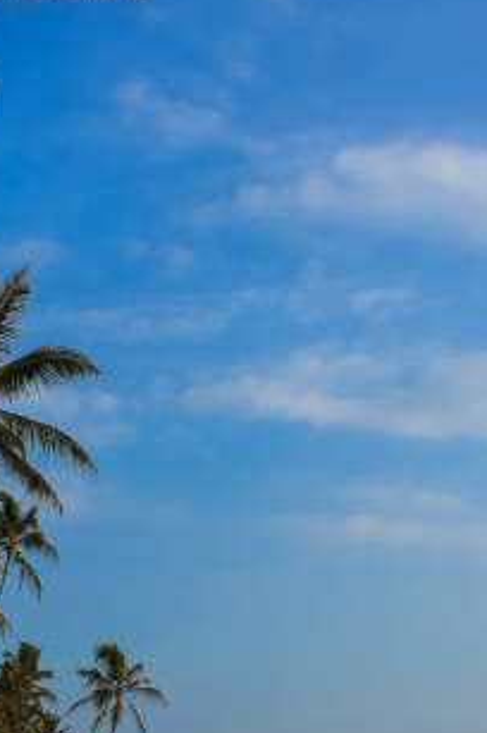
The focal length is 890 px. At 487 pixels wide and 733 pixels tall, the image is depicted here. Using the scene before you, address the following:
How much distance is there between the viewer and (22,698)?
4057 cm

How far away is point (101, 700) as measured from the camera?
41.9m

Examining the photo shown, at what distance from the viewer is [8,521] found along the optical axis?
33033 mm

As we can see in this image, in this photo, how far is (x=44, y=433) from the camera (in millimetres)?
17826

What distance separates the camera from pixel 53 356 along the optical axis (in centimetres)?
1771
